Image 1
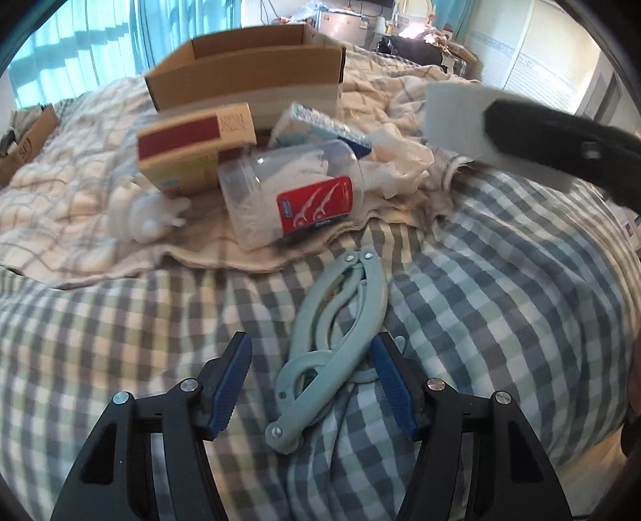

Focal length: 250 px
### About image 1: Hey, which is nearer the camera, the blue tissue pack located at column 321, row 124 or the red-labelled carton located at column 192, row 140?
The red-labelled carton

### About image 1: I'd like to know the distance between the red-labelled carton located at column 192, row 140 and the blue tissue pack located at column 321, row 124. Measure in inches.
3.6 in

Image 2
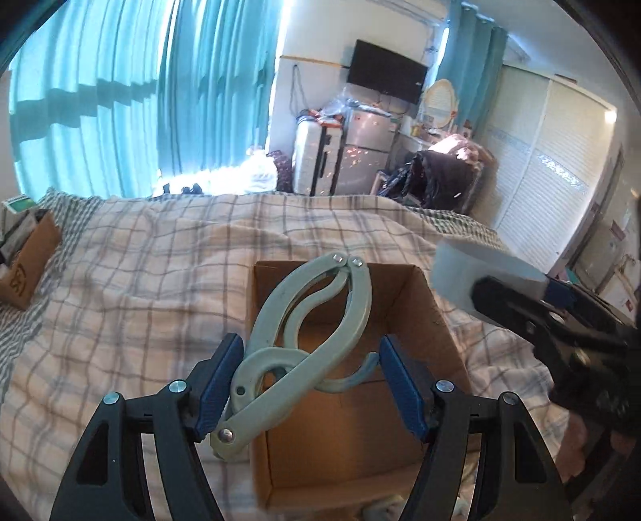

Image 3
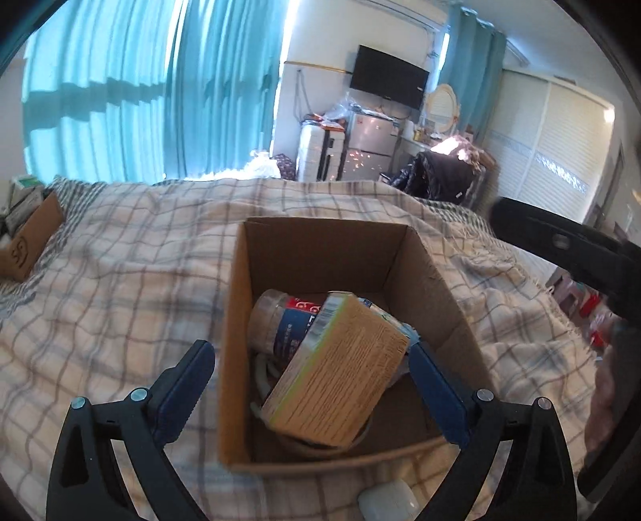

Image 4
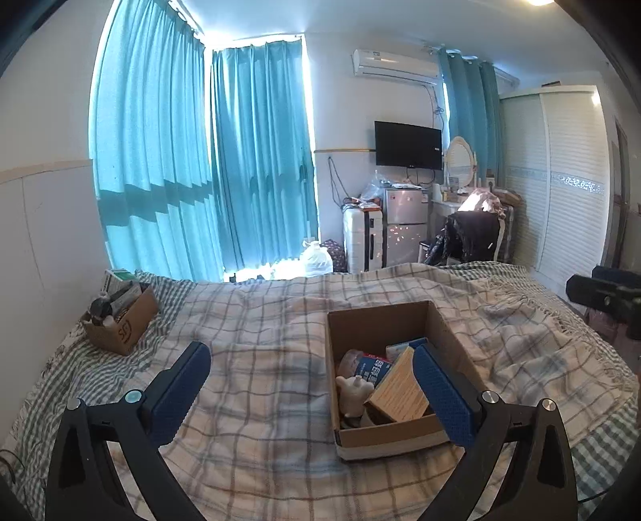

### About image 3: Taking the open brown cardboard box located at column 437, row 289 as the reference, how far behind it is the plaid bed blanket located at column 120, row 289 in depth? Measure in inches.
1.5 in

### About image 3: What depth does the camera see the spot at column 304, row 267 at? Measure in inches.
11.1 in

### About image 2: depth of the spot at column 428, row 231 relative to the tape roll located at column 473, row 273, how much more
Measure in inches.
15.2 in

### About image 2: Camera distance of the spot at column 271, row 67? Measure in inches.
57.9 in

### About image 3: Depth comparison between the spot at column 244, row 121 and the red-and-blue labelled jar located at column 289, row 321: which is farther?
The spot at column 244, row 121

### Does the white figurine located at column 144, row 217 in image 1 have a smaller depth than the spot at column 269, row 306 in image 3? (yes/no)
Yes

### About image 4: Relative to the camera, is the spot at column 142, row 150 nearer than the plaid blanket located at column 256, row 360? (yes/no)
No

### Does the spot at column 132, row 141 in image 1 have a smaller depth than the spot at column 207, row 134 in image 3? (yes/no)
Yes

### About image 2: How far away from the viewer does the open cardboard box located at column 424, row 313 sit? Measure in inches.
9.6 in

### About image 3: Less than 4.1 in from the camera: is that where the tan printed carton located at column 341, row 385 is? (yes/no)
No

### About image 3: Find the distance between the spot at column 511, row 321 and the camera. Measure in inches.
10.6 in

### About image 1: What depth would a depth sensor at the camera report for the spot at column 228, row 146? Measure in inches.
4.9 in

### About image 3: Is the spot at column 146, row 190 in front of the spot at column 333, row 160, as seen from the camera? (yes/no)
Yes

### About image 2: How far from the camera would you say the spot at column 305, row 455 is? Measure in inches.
8.1 in

